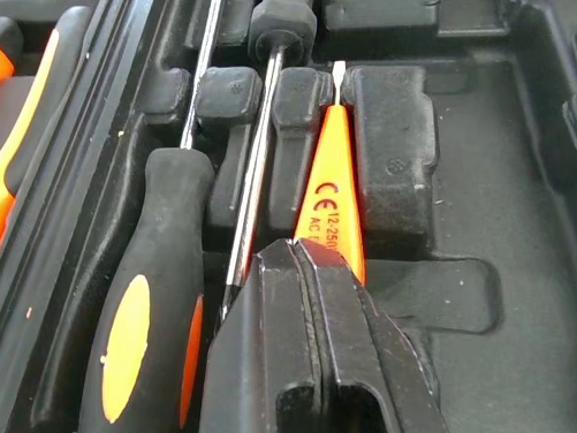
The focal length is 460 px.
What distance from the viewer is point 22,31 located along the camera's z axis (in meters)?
0.17

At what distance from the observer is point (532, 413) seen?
0.10 m

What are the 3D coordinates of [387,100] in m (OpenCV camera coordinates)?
(0.026, -0.030, 0.122)

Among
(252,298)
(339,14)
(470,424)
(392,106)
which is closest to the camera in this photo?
(252,298)

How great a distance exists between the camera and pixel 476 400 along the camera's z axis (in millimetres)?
102

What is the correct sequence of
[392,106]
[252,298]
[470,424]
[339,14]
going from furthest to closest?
[339,14] → [392,106] → [470,424] → [252,298]

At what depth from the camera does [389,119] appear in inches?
4.67

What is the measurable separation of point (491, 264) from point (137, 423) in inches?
3.55

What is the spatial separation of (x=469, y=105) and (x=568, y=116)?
0.090ft

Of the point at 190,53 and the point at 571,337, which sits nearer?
the point at 571,337

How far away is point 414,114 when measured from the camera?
4.67 inches

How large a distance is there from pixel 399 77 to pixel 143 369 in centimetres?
9.7

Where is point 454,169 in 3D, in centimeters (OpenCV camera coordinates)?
(4.6, -1.3, 13.0)

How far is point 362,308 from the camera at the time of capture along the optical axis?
0.07 metres

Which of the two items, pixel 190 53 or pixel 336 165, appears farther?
pixel 190 53

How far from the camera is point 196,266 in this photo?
0.11m

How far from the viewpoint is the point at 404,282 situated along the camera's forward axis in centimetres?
11.6

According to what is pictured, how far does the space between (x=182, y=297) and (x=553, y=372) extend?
8.5cm

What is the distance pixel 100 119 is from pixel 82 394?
0.07 meters

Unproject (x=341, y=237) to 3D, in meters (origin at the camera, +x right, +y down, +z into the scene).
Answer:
(0.012, 0.005, 0.107)

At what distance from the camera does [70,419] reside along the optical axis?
9.7 centimetres

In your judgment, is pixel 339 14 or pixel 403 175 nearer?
pixel 403 175
